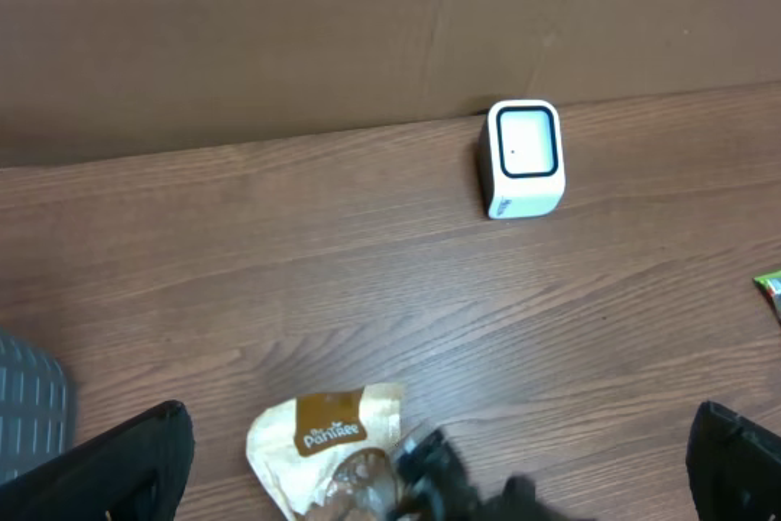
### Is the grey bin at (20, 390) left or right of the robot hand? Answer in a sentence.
I'm going with left.

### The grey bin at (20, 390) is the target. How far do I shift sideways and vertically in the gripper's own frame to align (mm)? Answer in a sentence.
The gripper should go 321 mm left and 175 mm down.

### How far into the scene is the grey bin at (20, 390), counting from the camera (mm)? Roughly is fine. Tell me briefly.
Around 360 mm.

